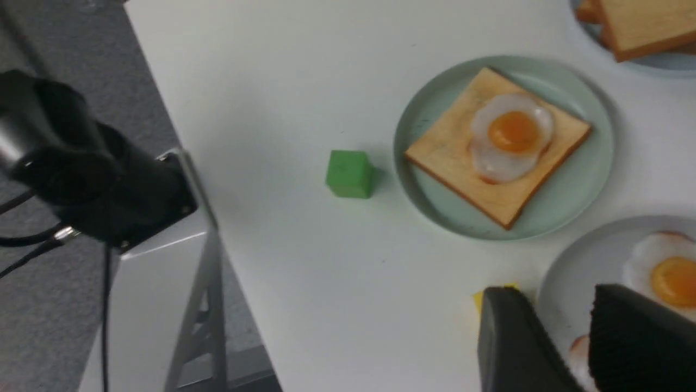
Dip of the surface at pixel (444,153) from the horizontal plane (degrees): 1 deg
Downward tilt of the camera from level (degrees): 62 deg
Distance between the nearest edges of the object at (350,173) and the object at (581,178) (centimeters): 2.2 cm
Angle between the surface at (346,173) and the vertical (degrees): 89 deg
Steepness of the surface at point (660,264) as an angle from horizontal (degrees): 9 deg
